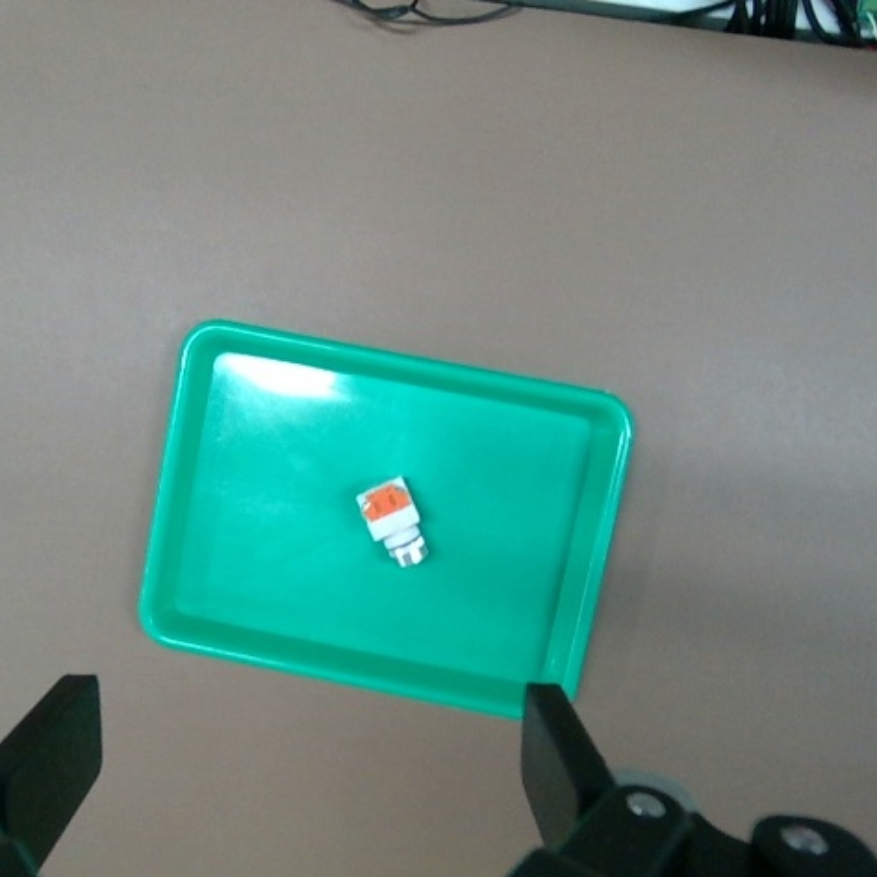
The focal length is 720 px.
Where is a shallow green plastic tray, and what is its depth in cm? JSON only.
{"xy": [267, 573], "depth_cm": 56.6}
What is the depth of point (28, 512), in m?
0.571
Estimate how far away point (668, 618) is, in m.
0.555
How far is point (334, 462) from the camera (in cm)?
55.6
